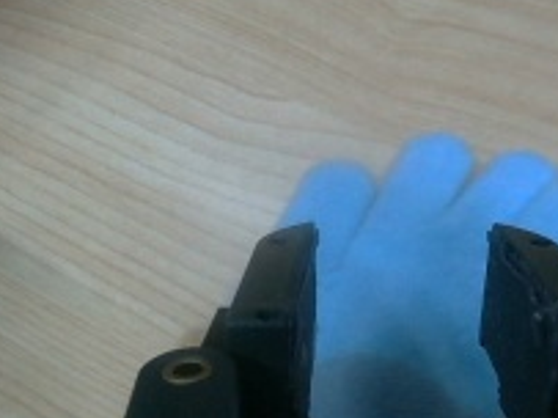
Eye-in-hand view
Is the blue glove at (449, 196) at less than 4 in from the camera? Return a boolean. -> False
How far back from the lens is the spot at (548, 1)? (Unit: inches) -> 7.6 in
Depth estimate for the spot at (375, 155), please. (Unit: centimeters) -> 17.2 cm
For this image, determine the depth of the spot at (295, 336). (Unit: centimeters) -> 7.5 cm
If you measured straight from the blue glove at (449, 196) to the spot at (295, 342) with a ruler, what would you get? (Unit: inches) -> 3.5 in
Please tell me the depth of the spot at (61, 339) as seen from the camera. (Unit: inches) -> 6.2 in
